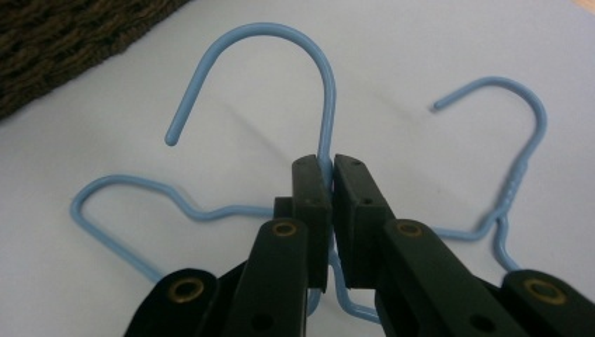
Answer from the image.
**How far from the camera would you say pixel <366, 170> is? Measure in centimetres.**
9.3 cm

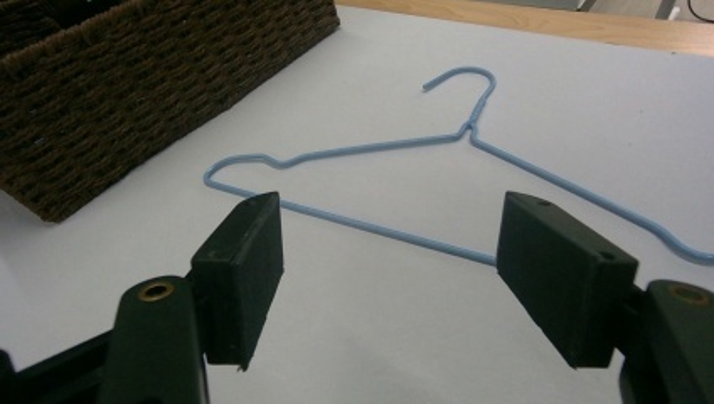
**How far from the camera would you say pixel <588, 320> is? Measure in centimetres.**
7.1 cm

